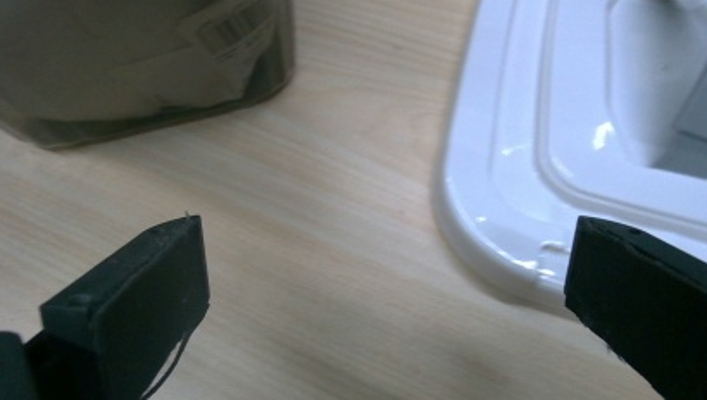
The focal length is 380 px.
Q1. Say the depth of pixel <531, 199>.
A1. Along the camera's viewing axis, pixel <531, 199> is 13.9 cm out.

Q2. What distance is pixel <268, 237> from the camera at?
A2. The z-distance from the camera to pixel <268, 237> is 14.0 cm.

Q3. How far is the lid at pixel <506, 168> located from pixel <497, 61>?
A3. Pixel <497, 61> lies at a distance from the lid at pixel <506, 168> of about 5.6 cm.

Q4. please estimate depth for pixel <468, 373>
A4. The distance between the lens and pixel <468, 373> is 11.7 cm.

